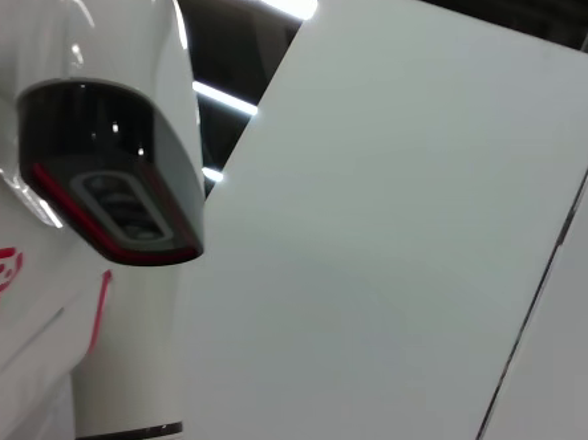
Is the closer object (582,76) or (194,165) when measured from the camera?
(194,165)

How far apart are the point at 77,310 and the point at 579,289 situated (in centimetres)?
60.5

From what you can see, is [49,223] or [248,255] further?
[248,255]

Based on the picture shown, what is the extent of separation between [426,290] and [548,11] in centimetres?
278.3

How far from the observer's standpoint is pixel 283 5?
3.96m

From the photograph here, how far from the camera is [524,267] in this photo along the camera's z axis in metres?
0.88

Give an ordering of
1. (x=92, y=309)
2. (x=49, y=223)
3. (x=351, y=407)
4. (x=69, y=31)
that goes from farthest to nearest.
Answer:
(x=351, y=407), (x=92, y=309), (x=49, y=223), (x=69, y=31)

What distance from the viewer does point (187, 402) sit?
0.89 meters

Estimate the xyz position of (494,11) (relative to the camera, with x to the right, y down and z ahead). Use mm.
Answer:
(884, -923, 3518)

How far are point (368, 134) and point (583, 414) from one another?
39.7cm

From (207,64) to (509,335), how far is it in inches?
176.67

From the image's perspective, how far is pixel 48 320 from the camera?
0.42 metres

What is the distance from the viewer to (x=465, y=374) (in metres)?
0.85

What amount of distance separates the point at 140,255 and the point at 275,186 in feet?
1.86

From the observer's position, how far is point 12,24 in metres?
0.33

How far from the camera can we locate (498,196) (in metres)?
0.91

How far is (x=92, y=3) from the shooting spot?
0.29 m

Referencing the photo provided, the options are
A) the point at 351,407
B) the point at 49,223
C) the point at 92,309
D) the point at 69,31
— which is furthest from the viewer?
the point at 351,407

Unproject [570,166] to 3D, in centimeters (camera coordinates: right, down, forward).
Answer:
(31.8, -6.2, 91.1)

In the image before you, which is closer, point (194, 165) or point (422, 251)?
point (194, 165)

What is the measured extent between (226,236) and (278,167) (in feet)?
0.34

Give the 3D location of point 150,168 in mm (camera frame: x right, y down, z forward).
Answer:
(-51, -18, 295)

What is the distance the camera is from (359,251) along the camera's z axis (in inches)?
35.93
